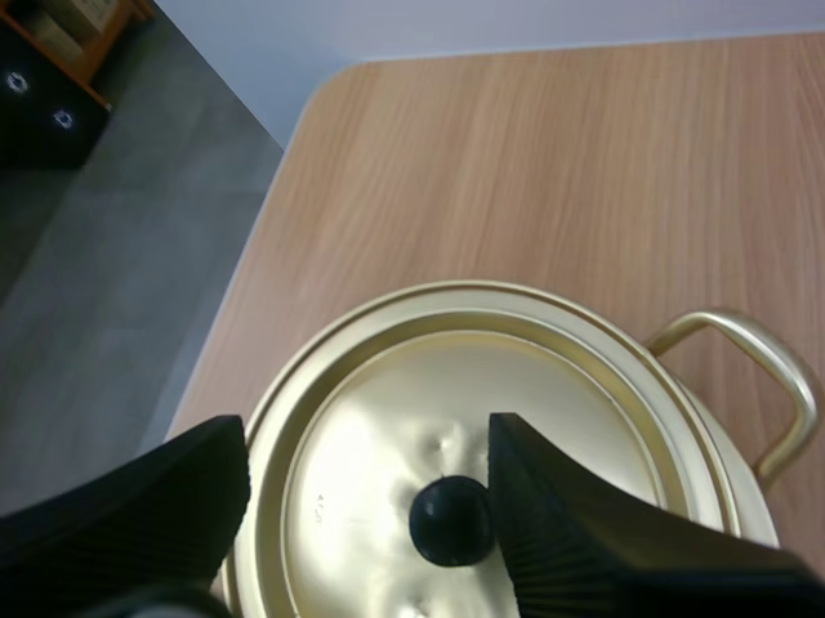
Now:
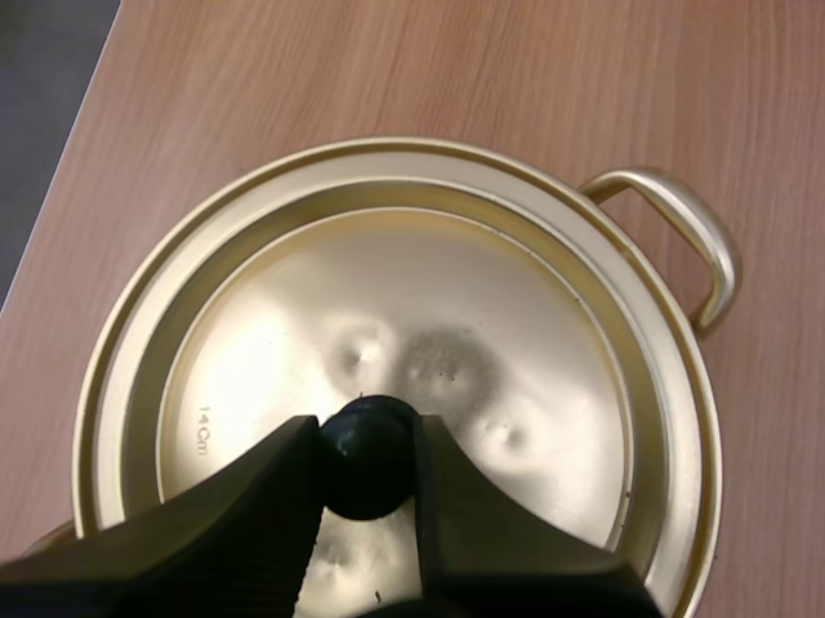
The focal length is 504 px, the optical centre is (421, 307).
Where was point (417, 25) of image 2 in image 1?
[506, 184]
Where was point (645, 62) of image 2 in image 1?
[709, 202]
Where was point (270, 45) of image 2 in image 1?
[386, 207]
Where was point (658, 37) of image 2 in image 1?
[718, 181]
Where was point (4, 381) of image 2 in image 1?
hidden
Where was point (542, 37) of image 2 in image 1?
[614, 188]
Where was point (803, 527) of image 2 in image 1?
out of view
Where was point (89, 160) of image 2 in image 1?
[243, 304]
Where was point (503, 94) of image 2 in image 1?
[585, 236]
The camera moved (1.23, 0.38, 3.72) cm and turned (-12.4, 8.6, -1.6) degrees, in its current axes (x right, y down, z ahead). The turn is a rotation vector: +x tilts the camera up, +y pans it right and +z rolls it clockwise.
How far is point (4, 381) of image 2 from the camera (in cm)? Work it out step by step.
Same point in image 1: hidden, so can't triangulate
Depth by eye ≈ 24.4 cm
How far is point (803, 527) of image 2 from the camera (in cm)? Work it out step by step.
Same point in image 1: out of view, so can't triangulate
Depth by eye ≈ 18.3 cm
